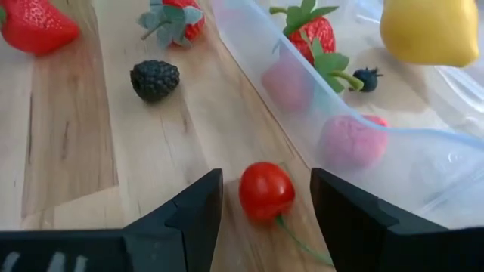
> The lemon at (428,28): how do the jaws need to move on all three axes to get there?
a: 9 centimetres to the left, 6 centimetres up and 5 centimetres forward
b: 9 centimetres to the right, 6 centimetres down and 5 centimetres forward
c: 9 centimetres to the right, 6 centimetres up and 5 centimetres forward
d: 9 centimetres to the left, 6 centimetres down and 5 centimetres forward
c
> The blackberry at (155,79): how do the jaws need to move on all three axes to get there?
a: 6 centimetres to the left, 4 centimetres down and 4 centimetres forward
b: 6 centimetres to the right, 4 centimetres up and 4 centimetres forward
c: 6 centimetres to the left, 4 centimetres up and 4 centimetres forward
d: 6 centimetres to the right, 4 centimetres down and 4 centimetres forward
c
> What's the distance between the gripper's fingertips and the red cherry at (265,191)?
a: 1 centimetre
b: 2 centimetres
a
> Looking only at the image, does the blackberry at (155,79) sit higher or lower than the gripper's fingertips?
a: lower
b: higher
b
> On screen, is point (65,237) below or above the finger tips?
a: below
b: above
a
